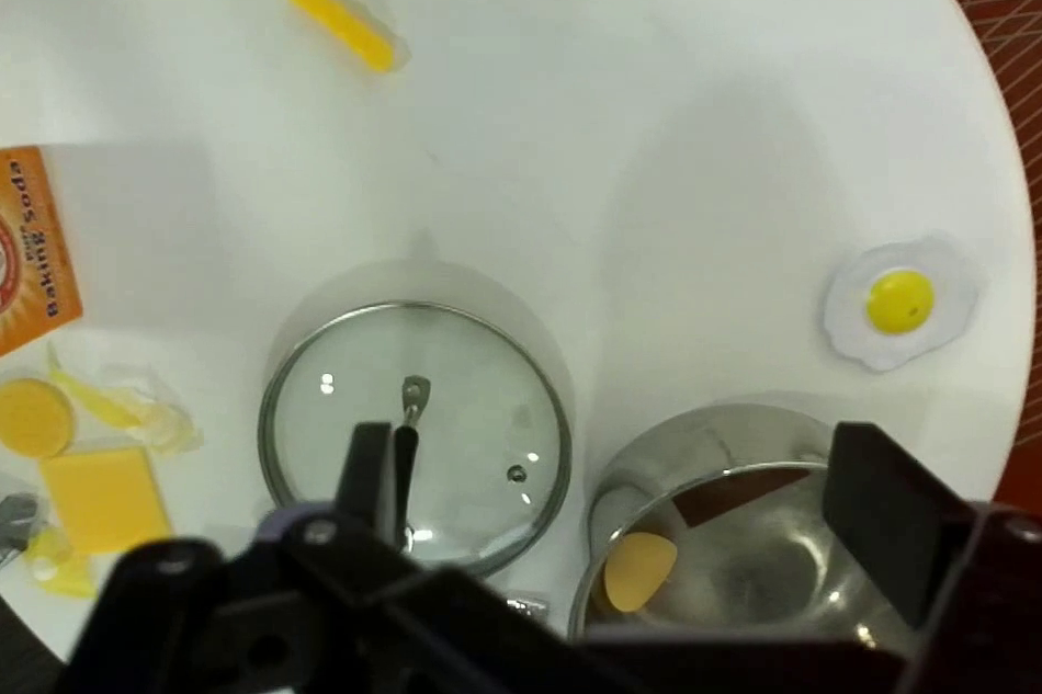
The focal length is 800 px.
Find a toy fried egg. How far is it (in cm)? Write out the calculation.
Position in the image: (901, 302)
Edge pixels: (873, 249), (924, 352)
Size in pixels = sqrt((924 - 873)^2 + (352 - 249)^2) = 115 px
Physical size: about 5.9 cm
Depth = focal length * physical size / size in pixels = 800 * 5.9 / 115 = 41.0 cm
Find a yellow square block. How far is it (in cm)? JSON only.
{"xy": [101, 482], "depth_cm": 47.0}
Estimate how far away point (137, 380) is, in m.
0.447
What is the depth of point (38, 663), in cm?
146.1
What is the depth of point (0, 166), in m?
0.377
